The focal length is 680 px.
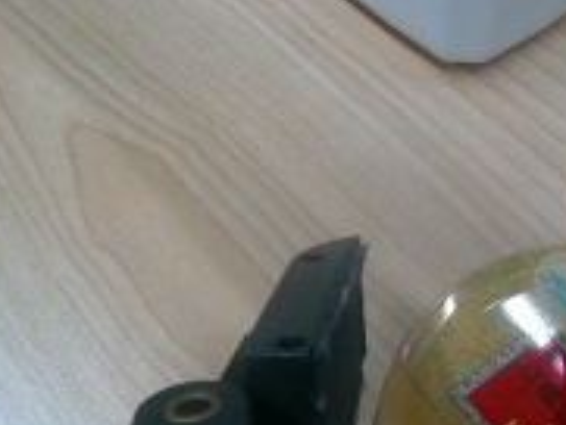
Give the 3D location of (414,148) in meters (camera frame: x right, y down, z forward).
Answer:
(0.031, -0.015, 0.157)

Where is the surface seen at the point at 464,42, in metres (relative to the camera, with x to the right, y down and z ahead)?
(0.042, -0.039, 0.154)

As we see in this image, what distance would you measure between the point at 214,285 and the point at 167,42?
2.84 inches

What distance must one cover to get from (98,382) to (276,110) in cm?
7.3

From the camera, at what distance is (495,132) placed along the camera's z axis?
0.513 feet

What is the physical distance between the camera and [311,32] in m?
0.181

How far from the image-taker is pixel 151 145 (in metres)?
0.169

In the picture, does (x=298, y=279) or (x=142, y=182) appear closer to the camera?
(x=298, y=279)

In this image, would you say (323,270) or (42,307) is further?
(42,307)

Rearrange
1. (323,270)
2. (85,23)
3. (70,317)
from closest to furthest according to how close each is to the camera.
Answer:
(323,270)
(70,317)
(85,23)

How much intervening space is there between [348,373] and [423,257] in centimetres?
5.7

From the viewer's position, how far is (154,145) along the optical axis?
169mm

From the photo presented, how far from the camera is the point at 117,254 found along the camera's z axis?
6.09 inches

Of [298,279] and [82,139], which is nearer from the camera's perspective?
[298,279]

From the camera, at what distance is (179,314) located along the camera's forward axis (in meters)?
0.145

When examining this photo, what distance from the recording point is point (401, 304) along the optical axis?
13.7 centimetres

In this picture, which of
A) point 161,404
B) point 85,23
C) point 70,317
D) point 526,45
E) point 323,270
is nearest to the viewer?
point 161,404

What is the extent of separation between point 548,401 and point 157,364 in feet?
0.252

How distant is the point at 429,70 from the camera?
0.169 meters

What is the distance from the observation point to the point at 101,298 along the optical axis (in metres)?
0.149

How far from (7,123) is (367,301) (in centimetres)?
9.8

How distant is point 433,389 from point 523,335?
18 mm

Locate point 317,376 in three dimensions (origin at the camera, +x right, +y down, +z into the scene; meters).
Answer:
(0.004, 0.018, 0.072)
